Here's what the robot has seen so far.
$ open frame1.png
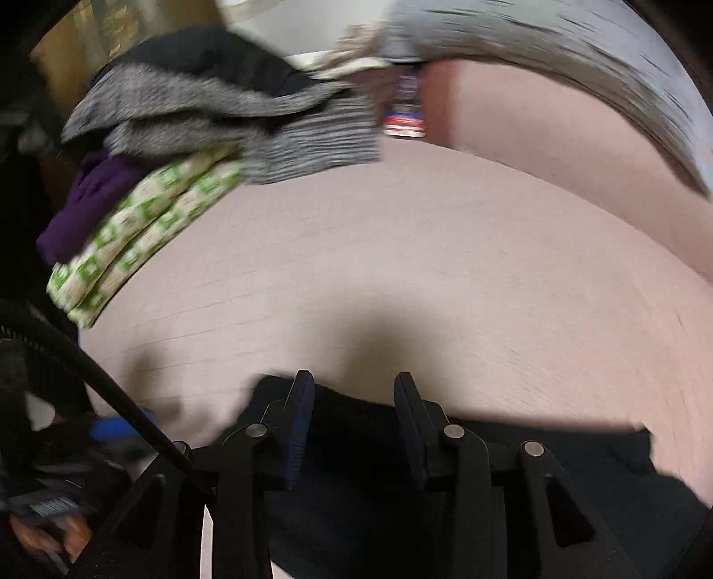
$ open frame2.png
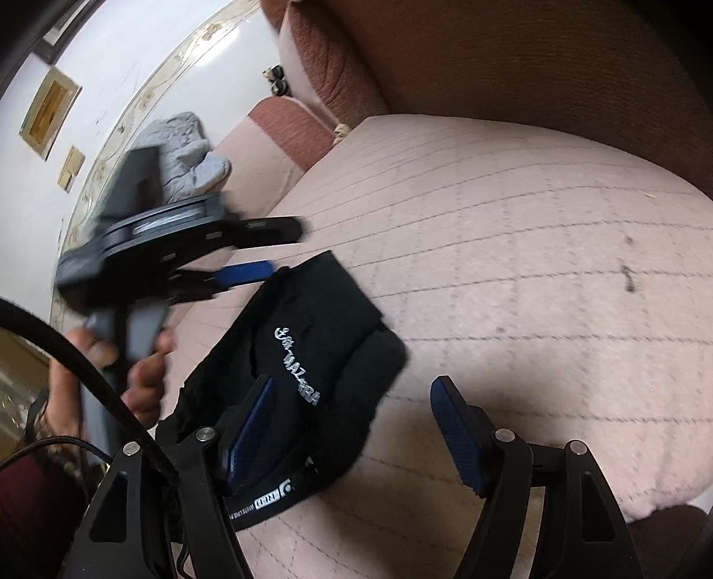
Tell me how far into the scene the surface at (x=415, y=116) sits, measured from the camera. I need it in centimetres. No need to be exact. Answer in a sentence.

The surface at (x=415, y=116) lies at roughly 42 cm from the camera.

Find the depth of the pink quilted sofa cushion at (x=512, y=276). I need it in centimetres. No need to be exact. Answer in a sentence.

Seen from the camera, the pink quilted sofa cushion at (x=512, y=276) lies at a depth of 18 cm.

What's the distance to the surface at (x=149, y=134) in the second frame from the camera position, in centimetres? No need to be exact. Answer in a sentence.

From the lens, the surface at (x=149, y=134) in the second frame is about 50 cm away.

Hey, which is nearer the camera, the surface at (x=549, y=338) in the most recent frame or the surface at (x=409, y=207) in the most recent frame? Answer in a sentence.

Weighing the surface at (x=549, y=338) in the most recent frame against the surface at (x=409, y=207) in the most recent frame for camera distance, the nearer is the surface at (x=549, y=338) in the most recent frame.

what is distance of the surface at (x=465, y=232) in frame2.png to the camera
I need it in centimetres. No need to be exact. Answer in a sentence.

The range from the camera to the surface at (x=465, y=232) in frame2.png is 23 cm.

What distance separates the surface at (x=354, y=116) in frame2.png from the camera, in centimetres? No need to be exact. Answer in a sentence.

The surface at (x=354, y=116) in frame2.png sits 53 cm from the camera.

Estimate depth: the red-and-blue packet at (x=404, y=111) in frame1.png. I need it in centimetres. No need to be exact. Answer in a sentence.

The red-and-blue packet at (x=404, y=111) in frame1.png is at a depth of 46 cm.

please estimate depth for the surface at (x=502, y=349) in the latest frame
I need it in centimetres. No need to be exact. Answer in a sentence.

Along the camera's viewing axis, the surface at (x=502, y=349) in the latest frame is 16 cm out.

